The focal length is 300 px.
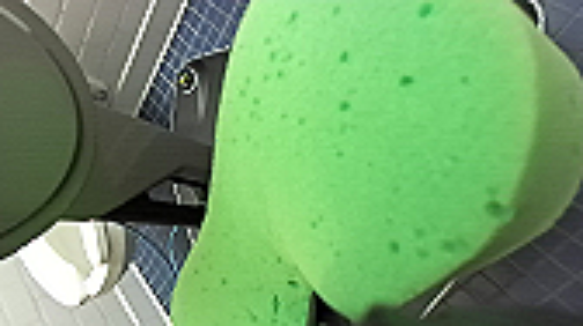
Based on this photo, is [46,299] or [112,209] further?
[46,299]

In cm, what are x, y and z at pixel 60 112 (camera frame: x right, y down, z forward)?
(-10.9, -2.6, 14.7)

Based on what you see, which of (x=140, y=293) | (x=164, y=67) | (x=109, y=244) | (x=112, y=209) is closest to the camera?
(x=112, y=209)

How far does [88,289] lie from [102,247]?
0.14m

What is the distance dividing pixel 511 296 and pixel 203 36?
0.85m

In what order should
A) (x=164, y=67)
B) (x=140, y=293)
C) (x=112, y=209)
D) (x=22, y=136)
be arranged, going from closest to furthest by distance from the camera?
(x=22, y=136) < (x=112, y=209) < (x=164, y=67) < (x=140, y=293)

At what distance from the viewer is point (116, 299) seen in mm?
1155

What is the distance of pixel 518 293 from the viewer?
43.6 centimetres

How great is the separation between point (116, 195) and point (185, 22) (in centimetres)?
76.4

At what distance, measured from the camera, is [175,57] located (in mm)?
863

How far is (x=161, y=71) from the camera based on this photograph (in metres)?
0.90

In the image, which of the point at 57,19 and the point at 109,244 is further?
the point at 57,19

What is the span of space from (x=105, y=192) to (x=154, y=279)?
43.85 inches

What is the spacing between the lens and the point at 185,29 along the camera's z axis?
2.742 feet

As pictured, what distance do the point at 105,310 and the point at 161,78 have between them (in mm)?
878

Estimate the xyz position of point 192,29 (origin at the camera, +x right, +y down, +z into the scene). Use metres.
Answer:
(-0.246, -0.371, 0.821)

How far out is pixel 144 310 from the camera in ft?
3.79

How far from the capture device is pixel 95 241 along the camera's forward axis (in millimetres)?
651

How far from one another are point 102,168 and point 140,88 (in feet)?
2.83

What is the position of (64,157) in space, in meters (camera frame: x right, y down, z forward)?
(-0.108, -0.004, 0.149)

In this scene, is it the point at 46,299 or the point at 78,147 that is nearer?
the point at 78,147

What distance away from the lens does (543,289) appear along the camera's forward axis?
1.383 feet

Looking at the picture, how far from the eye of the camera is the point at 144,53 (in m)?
0.92
